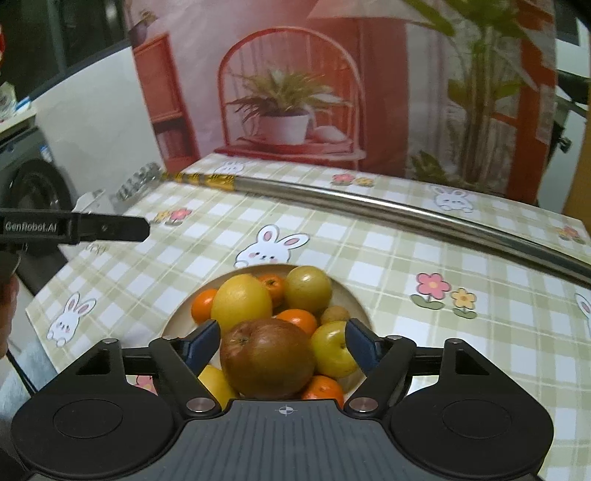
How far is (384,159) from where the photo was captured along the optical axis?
69.9 cm

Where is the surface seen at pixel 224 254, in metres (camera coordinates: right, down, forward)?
(-0.099, 0.019, 0.379)

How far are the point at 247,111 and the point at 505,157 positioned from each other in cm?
72.1

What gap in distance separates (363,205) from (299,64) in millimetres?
461

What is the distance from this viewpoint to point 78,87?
941mm

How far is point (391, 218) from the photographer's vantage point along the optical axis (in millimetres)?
379

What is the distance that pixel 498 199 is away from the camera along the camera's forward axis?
1.382 ft

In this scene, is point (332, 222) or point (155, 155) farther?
point (155, 155)

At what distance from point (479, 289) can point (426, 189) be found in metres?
0.243

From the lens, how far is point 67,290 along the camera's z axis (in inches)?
14.36

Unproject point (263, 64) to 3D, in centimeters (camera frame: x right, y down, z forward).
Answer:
(-8.1, -47.7, 63.4)

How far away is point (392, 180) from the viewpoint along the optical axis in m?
0.496

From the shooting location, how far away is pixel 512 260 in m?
0.296

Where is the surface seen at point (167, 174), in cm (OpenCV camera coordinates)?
(-31.2, -16.7, 62.0)

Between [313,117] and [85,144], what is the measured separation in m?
1.269

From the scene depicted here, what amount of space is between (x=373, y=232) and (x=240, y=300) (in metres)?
0.227

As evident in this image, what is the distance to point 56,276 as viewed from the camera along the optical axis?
401 mm

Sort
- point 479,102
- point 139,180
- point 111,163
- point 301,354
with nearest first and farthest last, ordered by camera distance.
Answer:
point 301,354 → point 479,102 → point 139,180 → point 111,163

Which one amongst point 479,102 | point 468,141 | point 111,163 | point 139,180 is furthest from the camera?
point 111,163

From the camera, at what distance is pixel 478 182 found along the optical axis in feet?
1.986

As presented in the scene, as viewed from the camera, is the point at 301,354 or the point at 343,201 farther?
the point at 343,201

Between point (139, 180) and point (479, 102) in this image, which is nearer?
point (479, 102)

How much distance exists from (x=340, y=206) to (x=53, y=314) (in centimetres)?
51.1
